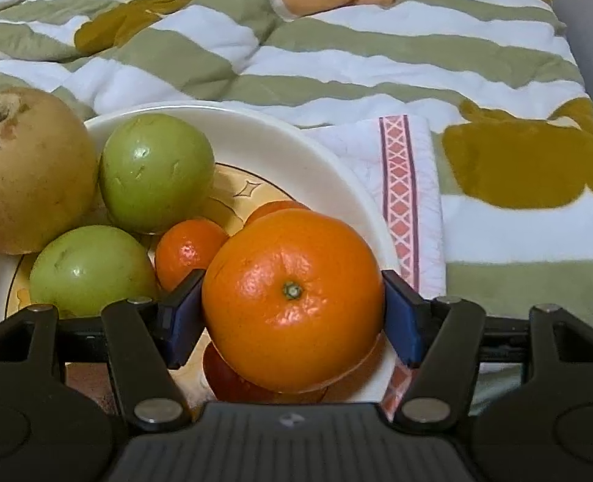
What distance is the spot at pixel x=364, y=396 from the camera at? Measure in centimeters. 15.1 centimeters or so.
What distance is the spot at pixel x=452, y=73 from the camera at? Measure in centimeters. 56.2 centimeters or so.
What distance is the spot at pixel x=387, y=247 from the camera at? Measure in centimeters. 18.8 centimeters or so.
What distance is the spot at pixel x=18, y=225 from the camera at? Measure in centimeters. 15.5 centimeters or so.
What distance is the spot at pixel x=289, y=80 from the camera at? Measure in centimeters. 56.7 centimeters or so.
What distance is the spot at pixel x=400, y=182 from the camera at? Measure in centimeters. 24.7 centimeters or so.
